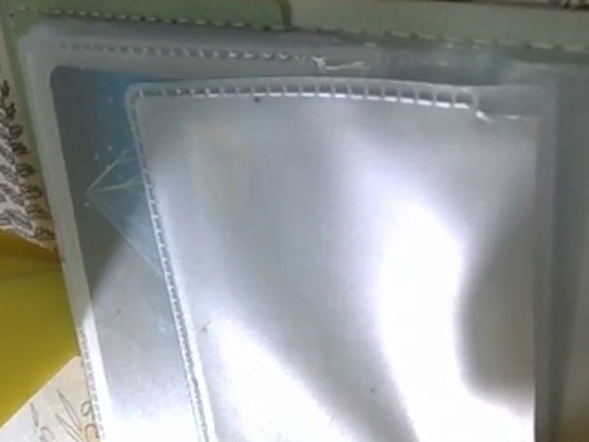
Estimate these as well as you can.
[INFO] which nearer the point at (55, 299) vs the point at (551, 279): the point at (551, 279)
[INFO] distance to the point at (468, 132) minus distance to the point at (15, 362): -5 centimetres
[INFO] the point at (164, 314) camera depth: 12 centimetres
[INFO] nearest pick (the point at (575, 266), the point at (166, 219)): the point at (575, 266)
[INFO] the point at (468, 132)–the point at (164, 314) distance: 6 centimetres
